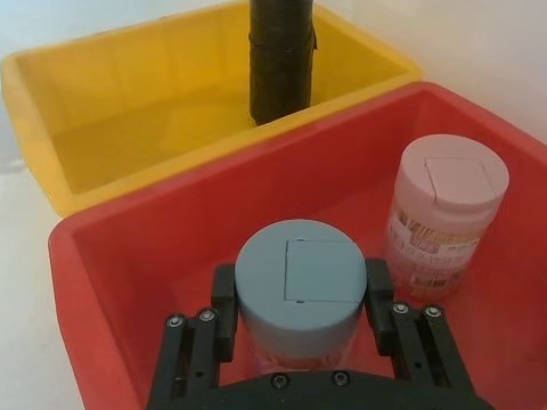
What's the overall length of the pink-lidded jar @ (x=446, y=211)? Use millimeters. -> Approximately 82 mm.
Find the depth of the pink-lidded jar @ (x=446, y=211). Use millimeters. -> Approximately 196 mm.
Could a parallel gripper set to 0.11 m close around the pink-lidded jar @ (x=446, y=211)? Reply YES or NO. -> YES.
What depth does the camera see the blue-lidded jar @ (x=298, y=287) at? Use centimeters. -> Approximately 16 cm.
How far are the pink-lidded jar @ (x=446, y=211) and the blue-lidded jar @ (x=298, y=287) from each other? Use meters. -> Approximately 0.08 m.
